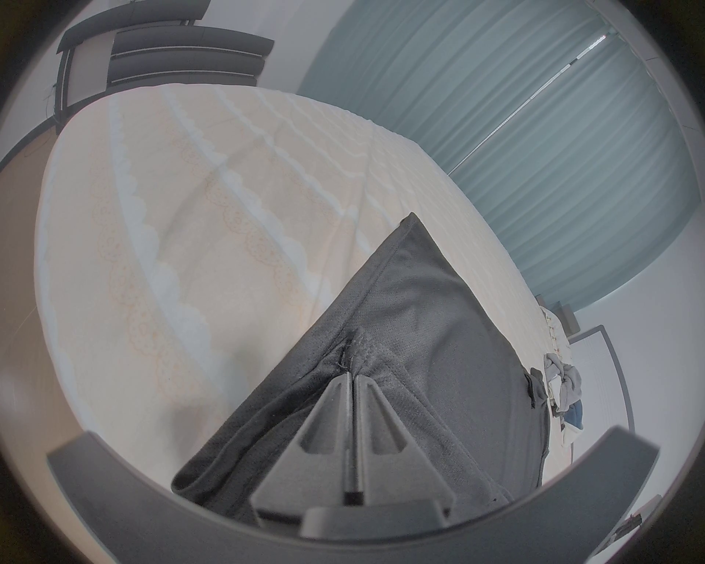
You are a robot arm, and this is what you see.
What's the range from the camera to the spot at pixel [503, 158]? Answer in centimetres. 95
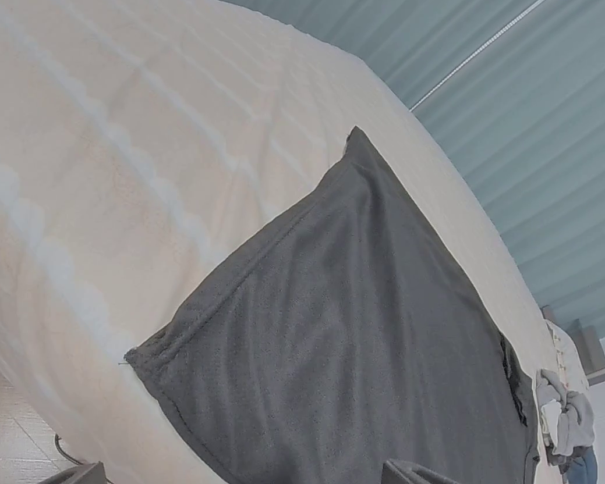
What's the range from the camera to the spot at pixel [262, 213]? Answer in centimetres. 22
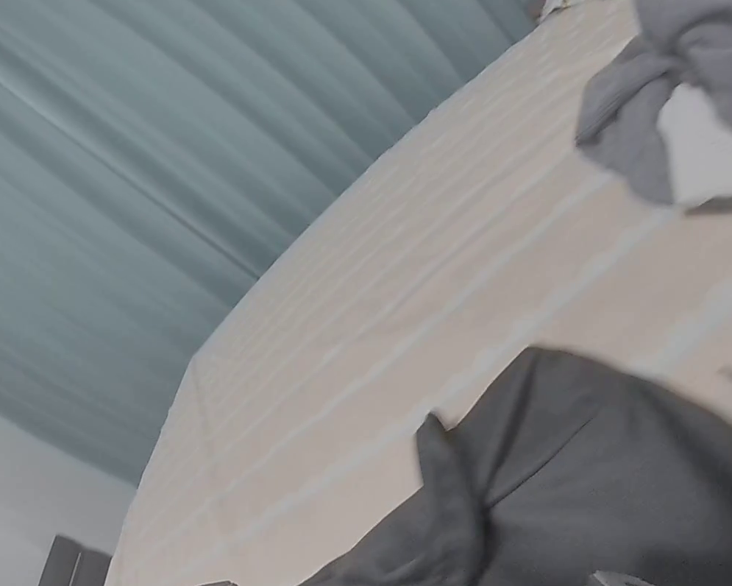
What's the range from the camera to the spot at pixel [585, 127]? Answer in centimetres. 28
